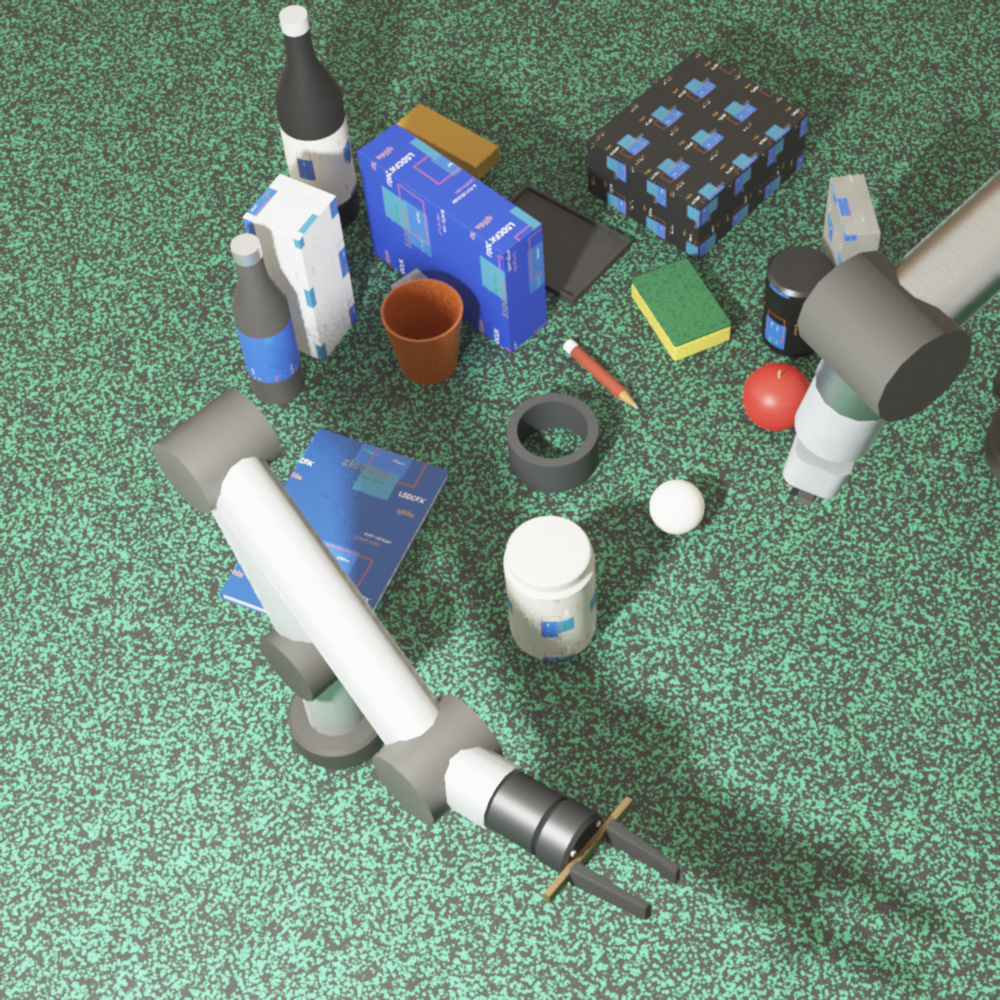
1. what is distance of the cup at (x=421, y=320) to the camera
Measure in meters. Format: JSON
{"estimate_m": 2.16}
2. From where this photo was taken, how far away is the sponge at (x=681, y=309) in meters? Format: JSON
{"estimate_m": 2.15}
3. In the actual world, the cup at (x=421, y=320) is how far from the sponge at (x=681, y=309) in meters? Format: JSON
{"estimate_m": 0.29}
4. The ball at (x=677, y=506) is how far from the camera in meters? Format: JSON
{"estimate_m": 1.97}
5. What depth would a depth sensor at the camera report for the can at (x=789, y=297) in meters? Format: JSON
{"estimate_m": 2.06}
